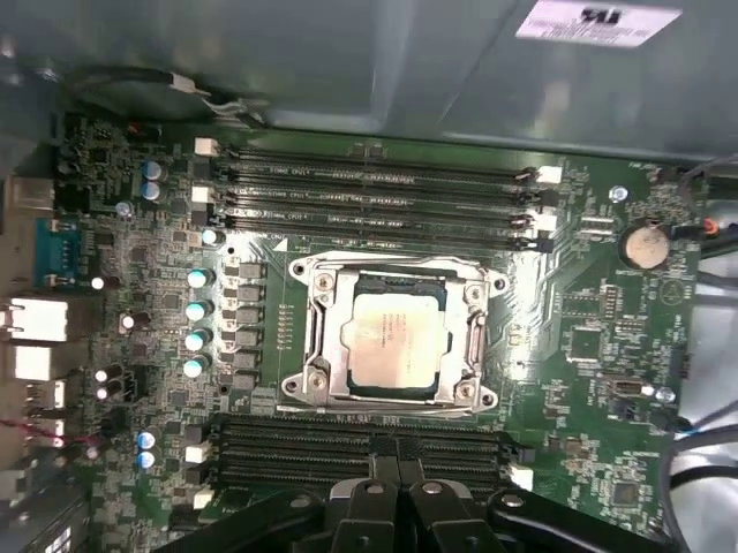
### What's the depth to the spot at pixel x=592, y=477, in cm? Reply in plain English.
Depth: 22.7 cm.

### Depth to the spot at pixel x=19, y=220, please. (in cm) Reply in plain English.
Its depth is about 19.0 cm.

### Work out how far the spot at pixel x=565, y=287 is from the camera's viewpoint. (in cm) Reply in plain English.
That's 21.9 cm.

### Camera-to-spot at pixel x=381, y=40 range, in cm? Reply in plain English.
It's roughly 12.1 cm from the lens.

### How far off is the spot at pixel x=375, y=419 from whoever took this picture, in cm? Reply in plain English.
About 22.3 cm from the camera.

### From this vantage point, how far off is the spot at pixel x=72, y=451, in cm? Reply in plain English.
Looks like 21.5 cm.

